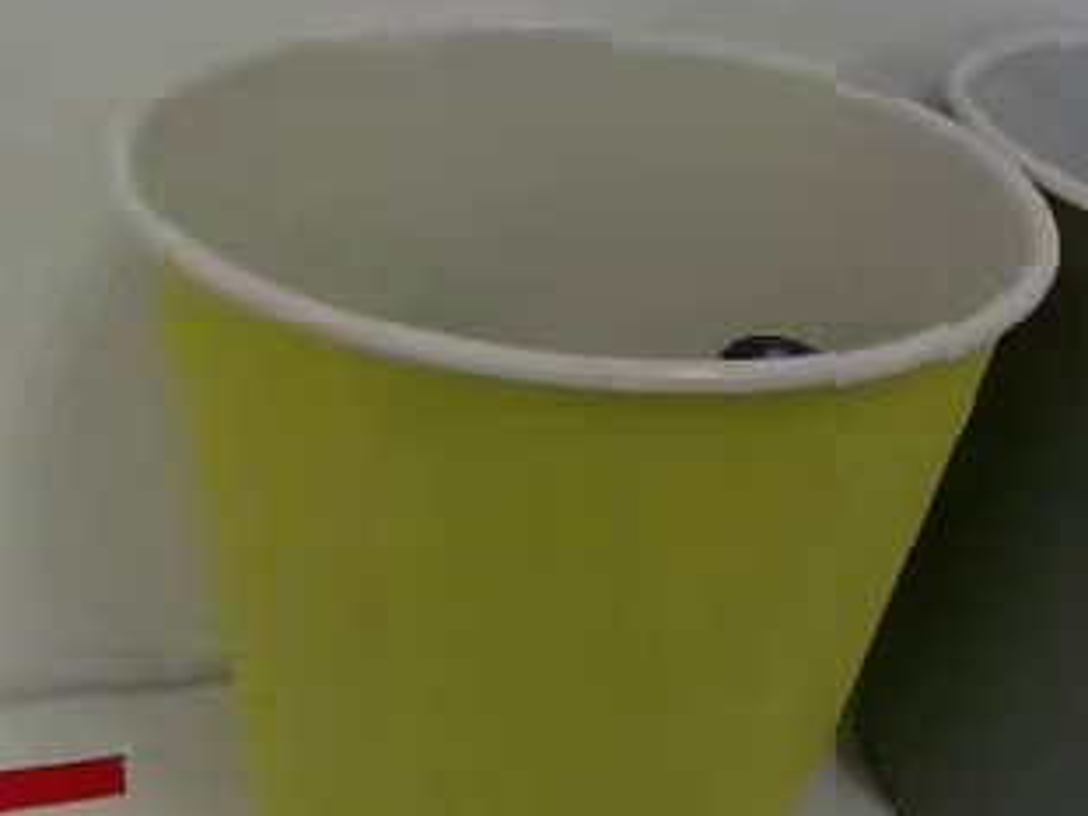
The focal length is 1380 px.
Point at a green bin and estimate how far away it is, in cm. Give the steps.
Pixel: (571, 649)
Endpoints: (214, 597), (958, 430)
Apparent size = √((958 − 214)² + (597 − 430)²) = 763 px
True size ≈ 17.0 cm
Depth = focal length × true size / apparent size = 1380 × 17.0 / 763 = 30.7 cm
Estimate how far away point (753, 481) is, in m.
0.255
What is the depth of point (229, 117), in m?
0.340
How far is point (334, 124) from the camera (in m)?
0.368
